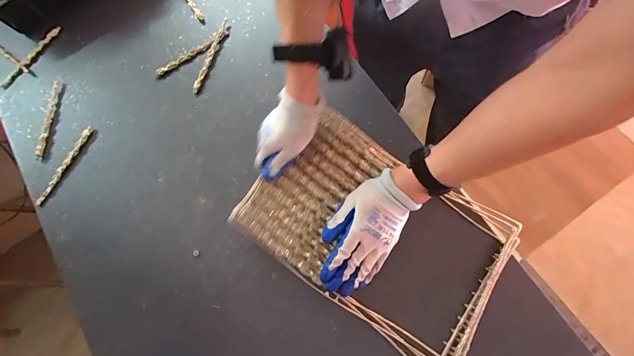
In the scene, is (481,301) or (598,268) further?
(598,268)

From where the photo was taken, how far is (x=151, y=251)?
52.4cm

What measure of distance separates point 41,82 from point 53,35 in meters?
0.102

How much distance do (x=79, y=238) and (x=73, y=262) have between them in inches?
1.52

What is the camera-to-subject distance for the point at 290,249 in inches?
18.52

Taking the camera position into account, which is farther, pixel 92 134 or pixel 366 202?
pixel 92 134

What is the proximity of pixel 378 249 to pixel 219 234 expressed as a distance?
249mm

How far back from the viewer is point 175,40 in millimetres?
634

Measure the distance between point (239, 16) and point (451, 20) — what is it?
377mm

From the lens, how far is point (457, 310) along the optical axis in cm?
46.4

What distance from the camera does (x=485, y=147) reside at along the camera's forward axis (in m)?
0.325

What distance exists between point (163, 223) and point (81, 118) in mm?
261

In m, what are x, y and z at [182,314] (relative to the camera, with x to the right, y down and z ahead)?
(-0.203, 0.207, 0.502)

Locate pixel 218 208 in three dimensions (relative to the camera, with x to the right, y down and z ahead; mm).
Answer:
(-161, 49, 539)

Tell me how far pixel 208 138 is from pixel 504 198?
1.063m

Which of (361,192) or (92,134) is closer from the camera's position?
(361,192)

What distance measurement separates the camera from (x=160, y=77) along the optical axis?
24.31 inches

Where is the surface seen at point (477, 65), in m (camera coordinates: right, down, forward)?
(0.292, -0.205, 0.605)

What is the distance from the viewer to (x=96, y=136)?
0.593 m

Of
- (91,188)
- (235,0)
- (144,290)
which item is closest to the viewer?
(144,290)

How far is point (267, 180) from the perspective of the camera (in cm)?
48.6

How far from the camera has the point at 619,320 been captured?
102.0 centimetres

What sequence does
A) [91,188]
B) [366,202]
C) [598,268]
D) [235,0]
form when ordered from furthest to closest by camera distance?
[598,268]
[235,0]
[91,188]
[366,202]
